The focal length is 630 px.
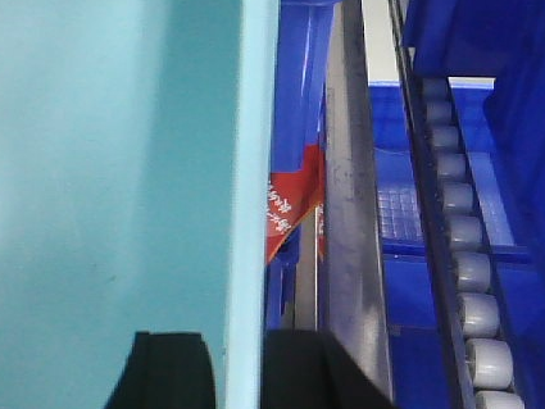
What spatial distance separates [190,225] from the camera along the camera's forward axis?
0.707 feet

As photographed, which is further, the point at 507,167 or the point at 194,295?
the point at 507,167

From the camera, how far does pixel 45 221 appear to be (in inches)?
8.50

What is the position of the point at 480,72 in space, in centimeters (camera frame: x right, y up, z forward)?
(19.0, 12.2, 60.3)

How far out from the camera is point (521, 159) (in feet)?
1.723

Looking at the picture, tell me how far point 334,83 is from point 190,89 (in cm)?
33.5

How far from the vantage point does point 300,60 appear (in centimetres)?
31.3

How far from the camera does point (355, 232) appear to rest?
17.41 inches

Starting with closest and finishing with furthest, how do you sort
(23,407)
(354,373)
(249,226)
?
(354,373) → (249,226) → (23,407)

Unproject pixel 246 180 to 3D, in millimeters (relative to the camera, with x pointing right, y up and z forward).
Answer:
(-5, 5, 131)

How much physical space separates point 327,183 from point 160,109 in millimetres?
273

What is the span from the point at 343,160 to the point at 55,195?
300mm

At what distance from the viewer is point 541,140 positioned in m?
0.483

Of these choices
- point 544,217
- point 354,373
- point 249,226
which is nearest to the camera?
point 354,373

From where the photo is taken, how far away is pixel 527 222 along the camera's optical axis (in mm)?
497

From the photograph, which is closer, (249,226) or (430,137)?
(249,226)

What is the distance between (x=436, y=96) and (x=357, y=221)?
0.748 ft

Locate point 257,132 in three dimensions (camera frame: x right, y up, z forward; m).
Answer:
(-0.003, 0.015, 0.133)

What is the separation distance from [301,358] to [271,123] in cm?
5.6

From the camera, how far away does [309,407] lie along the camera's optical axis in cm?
9.2

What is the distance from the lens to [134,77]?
0.213m

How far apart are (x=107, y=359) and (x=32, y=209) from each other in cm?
5.8

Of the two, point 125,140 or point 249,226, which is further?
point 125,140
